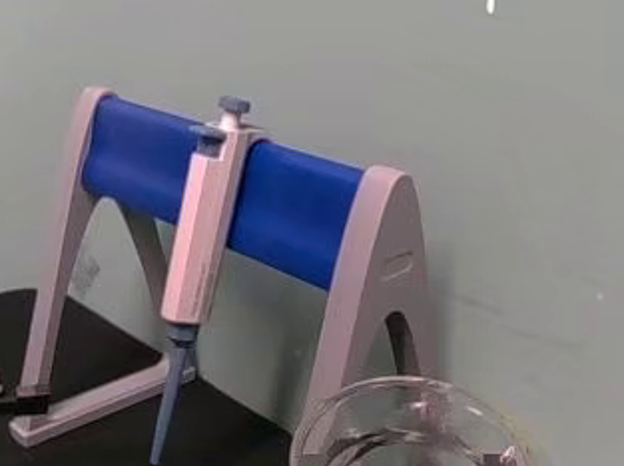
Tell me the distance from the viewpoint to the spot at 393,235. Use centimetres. 41.6 centimeters
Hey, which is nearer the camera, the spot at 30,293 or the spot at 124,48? the spot at 124,48
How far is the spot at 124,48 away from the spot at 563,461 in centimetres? 51.0 centimeters
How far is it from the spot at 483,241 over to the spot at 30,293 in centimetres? 58.1 centimeters
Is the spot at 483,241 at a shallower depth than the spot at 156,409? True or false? true
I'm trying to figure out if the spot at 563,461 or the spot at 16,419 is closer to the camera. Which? the spot at 563,461
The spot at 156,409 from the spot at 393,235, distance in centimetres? 35.4 centimeters
